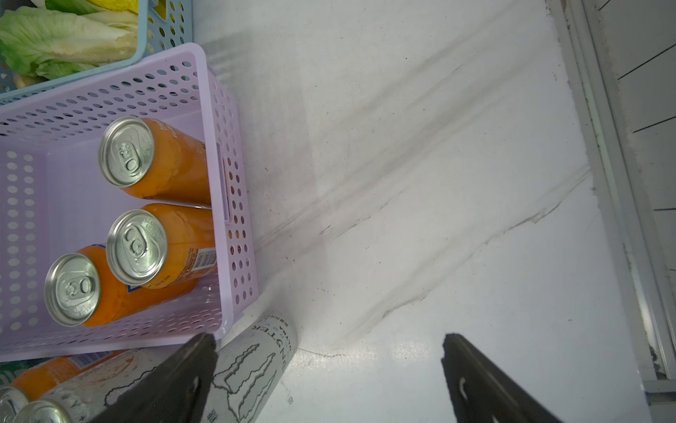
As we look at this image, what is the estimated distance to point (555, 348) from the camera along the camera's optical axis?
22.8cm

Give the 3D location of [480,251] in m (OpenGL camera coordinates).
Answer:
(0.155, -0.038, -0.244)

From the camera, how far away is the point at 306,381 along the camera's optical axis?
10.48 inches

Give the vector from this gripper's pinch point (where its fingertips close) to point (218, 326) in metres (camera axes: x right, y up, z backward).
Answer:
(-0.100, -0.045, -0.115)

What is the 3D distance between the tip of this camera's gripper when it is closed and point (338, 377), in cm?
20.4

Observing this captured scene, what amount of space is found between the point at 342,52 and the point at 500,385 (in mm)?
311

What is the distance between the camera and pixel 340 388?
0.850ft

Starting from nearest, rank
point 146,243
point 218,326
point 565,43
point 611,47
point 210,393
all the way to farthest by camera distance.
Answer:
point 210,393
point 146,243
point 218,326
point 565,43
point 611,47

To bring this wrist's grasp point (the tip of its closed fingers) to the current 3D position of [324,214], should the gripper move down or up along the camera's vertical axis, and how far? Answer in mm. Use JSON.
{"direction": "up", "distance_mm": 48}

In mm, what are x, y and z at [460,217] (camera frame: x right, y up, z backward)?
(138, -6, -249)

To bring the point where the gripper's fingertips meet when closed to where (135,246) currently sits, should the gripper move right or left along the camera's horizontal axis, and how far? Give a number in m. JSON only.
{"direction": "left", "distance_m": 0.150}

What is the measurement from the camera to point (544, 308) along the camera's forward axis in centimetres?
23.1

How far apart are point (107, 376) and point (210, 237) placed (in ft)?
0.385

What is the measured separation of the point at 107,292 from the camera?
0.189m

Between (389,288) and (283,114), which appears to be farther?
(283,114)

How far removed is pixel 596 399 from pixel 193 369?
1.131 ft

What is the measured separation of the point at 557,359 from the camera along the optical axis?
227 mm

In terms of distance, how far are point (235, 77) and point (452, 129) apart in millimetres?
270

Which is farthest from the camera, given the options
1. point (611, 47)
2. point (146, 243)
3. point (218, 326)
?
point (611, 47)

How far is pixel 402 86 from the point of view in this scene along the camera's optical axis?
26.7cm

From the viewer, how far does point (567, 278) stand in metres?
0.230

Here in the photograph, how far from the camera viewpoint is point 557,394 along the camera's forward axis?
225 millimetres

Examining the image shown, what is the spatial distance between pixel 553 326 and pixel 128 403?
12.71 inches

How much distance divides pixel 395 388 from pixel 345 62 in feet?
1.130

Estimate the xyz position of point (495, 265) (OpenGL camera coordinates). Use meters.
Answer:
(0.169, -0.051, -0.241)

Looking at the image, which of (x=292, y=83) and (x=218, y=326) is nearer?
(x=218, y=326)

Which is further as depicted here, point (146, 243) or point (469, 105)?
point (469, 105)
